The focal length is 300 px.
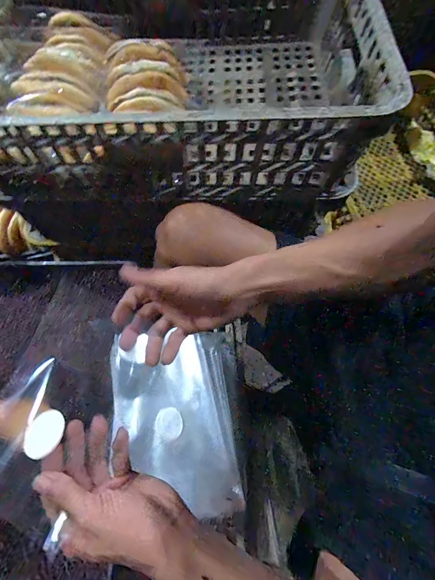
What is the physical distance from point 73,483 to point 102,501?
2.8 centimetres

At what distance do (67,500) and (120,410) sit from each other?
6.94 inches

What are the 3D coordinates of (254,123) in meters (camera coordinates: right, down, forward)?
(0.041, -0.190, 0.340)

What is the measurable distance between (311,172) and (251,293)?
21.2 cm

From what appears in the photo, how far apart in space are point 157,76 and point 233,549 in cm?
59.3

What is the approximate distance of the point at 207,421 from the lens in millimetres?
430

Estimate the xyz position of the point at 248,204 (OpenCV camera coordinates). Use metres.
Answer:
(0.046, -0.134, 0.466)

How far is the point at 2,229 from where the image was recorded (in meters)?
0.720

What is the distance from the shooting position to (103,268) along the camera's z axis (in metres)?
0.526

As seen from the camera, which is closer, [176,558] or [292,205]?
[176,558]

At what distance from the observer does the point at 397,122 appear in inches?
13.44

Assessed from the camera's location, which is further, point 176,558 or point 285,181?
point 285,181

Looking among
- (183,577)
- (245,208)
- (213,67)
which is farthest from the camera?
(213,67)

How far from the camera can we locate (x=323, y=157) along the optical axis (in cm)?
38.9

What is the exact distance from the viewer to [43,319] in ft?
1.577

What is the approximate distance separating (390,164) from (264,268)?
22.3cm

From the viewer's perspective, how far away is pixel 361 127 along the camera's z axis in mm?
346

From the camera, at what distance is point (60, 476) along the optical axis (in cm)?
24.0

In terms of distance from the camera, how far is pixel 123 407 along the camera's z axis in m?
0.408

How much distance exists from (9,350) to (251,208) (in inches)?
17.53

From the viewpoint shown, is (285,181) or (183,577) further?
(285,181)

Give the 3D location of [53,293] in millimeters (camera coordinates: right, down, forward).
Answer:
(-292, 7, 502)

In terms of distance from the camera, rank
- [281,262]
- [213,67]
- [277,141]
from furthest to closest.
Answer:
[213,67]
[277,141]
[281,262]
